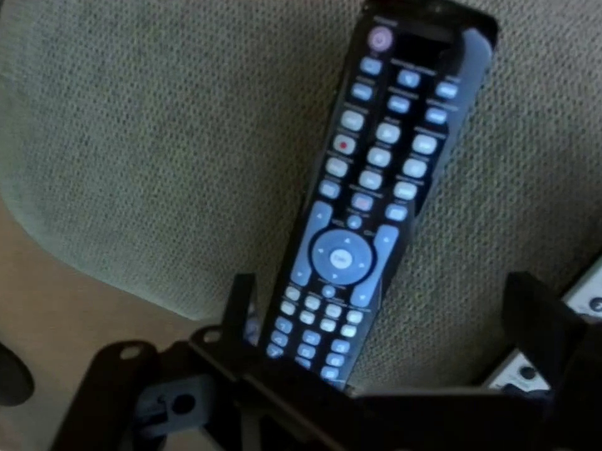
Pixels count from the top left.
Taking point (113, 162) as the reference, point (10, 388) is farther away by 147.8 cm.
Taking point (448, 127) as the reference, point (26, 425) is farther away by 167.4 cm.
Taking point (116, 367) as the reference, point (545, 161) is farther away by 9.9 cm.
Point (128, 432) is at a depth of 8.6 cm.
A straight line from point (113, 162) to point (128, 432) would be 17.4 cm long.
Point (10, 388) and point (545, 161) are 202.8 cm apart.
Measured point to point, point (26, 425) and point (448, 127) are 220.6 cm apart.
